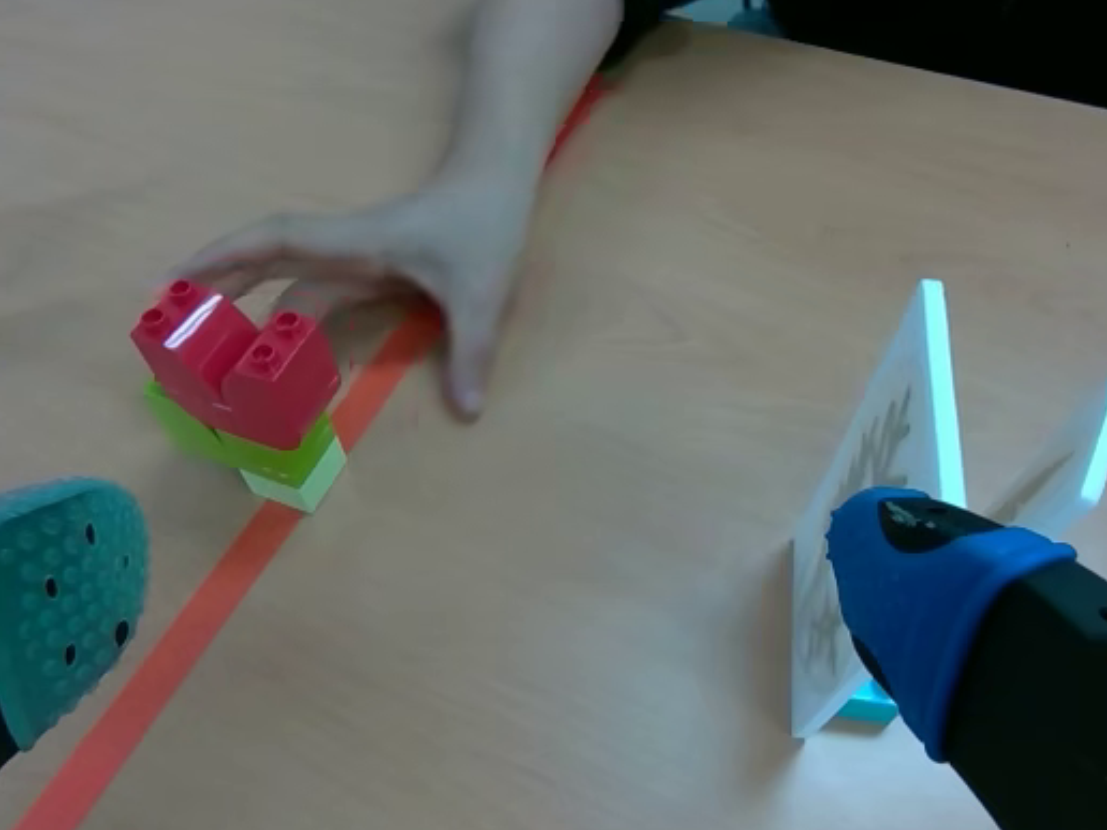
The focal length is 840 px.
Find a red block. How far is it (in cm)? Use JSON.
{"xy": [252, 382], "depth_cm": 30.0}
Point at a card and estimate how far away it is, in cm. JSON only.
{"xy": [902, 442], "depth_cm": 23.0}
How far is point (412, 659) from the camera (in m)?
0.342
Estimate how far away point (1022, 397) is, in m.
0.407
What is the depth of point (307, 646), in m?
0.345
